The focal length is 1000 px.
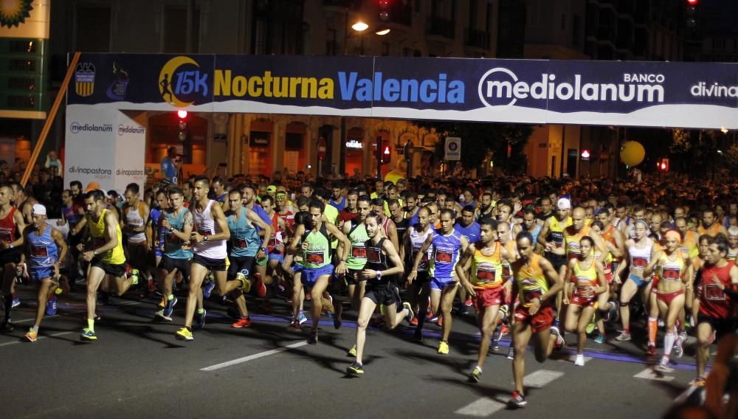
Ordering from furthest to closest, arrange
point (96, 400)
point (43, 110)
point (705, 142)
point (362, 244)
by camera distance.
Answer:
point (705, 142), point (43, 110), point (362, 244), point (96, 400)

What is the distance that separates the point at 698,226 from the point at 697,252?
5.58ft

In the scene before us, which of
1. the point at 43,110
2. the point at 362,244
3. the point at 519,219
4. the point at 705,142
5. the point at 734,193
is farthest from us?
the point at 705,142

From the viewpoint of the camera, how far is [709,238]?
36.2ft

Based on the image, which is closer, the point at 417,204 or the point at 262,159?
the point at 417,204

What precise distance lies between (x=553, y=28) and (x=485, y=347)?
207ft

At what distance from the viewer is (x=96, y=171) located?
21.8 metres

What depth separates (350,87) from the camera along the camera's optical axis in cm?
2053

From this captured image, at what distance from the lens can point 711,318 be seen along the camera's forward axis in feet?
34.3

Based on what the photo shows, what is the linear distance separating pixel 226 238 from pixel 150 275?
12.6ft

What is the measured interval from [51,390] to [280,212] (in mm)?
8332

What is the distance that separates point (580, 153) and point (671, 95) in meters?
54.3

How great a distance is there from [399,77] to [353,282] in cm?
853

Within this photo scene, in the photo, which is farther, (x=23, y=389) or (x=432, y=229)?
(x=432, y=229)

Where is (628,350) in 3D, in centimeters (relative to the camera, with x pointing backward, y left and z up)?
(-1313, -340, -184)

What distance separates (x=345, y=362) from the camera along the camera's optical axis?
451 inches

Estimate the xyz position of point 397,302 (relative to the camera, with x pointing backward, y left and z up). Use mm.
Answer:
(-12820, -363, -1194)

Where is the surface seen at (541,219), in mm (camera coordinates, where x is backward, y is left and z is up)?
(-16062, -2760, -160)

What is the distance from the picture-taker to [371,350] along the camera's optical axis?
12.3 metres

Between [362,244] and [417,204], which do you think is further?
[417,204]

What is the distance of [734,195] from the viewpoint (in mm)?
26625

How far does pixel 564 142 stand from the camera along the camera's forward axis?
61.3 m

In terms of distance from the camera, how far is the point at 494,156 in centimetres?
4725
